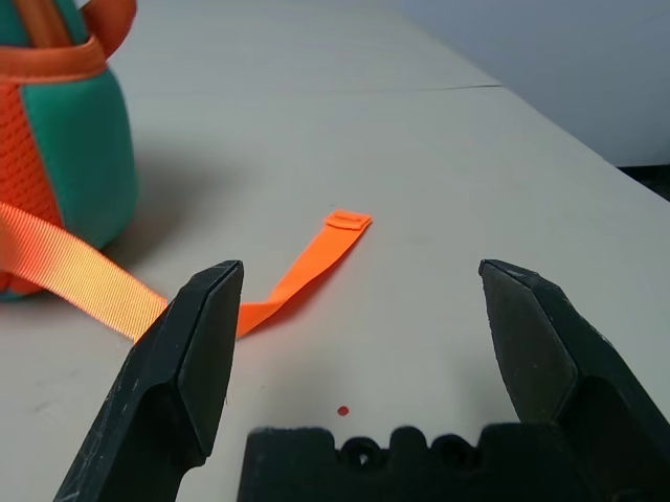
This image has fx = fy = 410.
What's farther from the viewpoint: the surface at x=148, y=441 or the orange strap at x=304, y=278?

The orange strap at x=304, y=278, I'd say.

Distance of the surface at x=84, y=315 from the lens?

Around 0.202 m.

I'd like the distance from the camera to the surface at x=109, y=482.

About 0.060 m from the camera.

